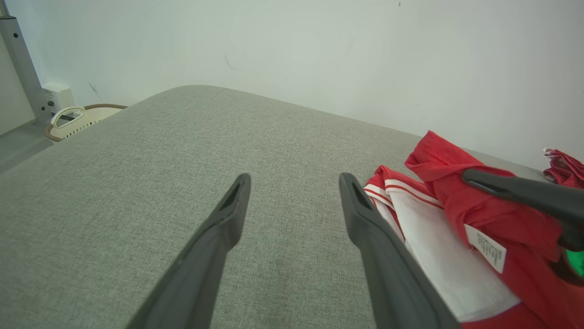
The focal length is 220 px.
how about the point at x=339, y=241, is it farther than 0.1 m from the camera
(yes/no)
yes

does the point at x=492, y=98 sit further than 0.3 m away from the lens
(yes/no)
yes

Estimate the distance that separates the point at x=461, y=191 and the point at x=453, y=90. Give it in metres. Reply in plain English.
That's roughly 0.519 m.

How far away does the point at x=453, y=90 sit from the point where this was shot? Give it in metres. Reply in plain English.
That's 0.557 m.

